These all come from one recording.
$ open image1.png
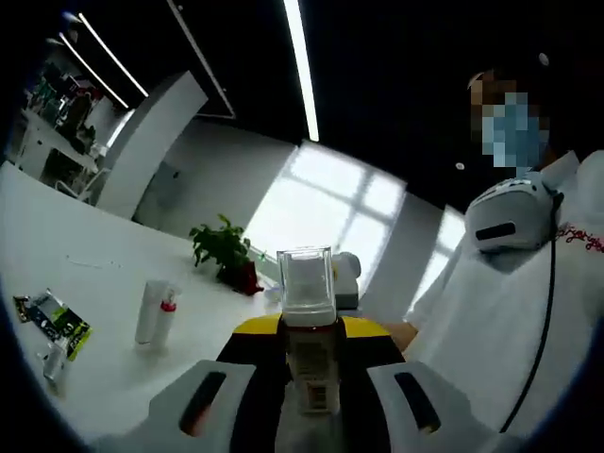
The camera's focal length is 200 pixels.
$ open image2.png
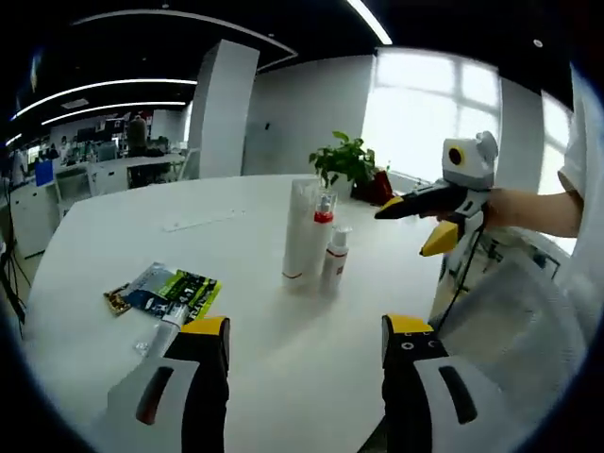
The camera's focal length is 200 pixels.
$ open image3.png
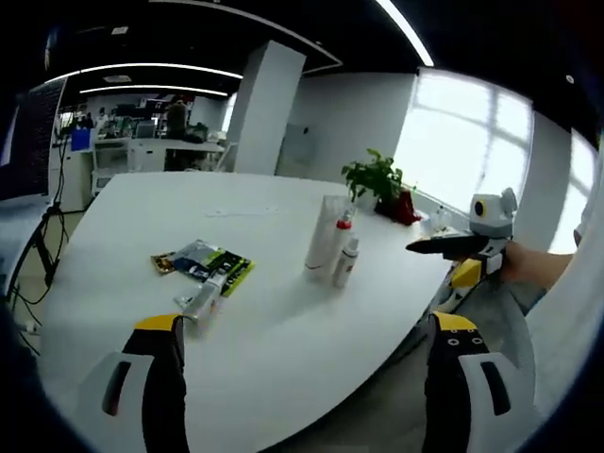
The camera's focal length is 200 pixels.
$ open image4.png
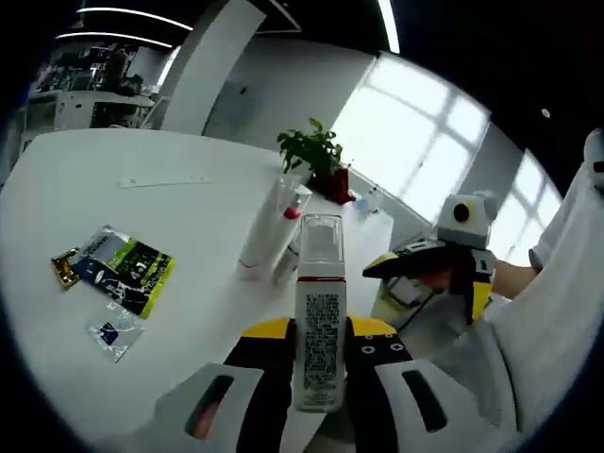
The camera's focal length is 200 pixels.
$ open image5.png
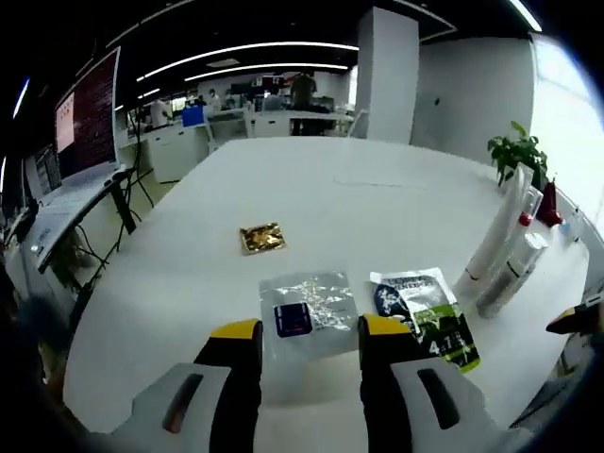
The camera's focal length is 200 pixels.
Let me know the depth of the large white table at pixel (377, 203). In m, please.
From where the picture was taken, the large white table at pixel (377, 203) is about 0.40 metres away.
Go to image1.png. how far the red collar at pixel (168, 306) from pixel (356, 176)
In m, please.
The distance of the red collar at pixel (168, 306) from pixel (356, 176) is about 2.77 metres.
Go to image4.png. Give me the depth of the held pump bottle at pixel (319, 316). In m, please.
The distance from the camera to the held pump bottle at pixel (319, 316) comes out to 0.10 metres.
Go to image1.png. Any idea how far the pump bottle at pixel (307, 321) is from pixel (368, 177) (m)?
The segment joining the pump bottle at pixel (307, 321) and pixel (368, 177) has a length of 2.86 metres.
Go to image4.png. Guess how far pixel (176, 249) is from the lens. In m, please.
The estimated depth of pixel (176, 249) from the camera is 0.29 metres.
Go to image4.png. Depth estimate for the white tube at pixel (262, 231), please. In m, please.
The distance from the camera to the white tube at pixel (262, 231) is 0.28 metres.
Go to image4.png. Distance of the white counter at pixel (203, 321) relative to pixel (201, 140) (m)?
A straight line from pixel (201, 140) to the white counter at pixel (203, 321) would be 1.03 metres long.
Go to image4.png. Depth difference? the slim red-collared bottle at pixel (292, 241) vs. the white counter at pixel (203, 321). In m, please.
The front-to-back separation from the white counter at pixel (203, 321) back to the slim red-collared bottle at pixel (292, 241) is 0.10 metres.
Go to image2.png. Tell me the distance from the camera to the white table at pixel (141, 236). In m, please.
The camera is separated from the white table at pixel (141, 236) by 0.38 metres.
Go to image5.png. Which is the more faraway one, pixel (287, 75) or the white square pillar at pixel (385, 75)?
Measured from the camera, the farther of pixel (287, 75) and the white square pillar at pixel (385, 75) is pixel (287, 75).
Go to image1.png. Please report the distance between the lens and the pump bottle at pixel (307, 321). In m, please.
The pump bottle at pixel (307, 321) appears at a camera distance of 0.10 metres.
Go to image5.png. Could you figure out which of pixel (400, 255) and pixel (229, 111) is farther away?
Depth comparison of pixel (400, 255) and pixel (229, 111): the farther is pixel (229, 111).
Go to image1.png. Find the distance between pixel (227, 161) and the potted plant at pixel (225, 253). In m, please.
Straight-line distance, pixel (227, 161) to the potted plant at pixel (225, 253): 2.43 metres.
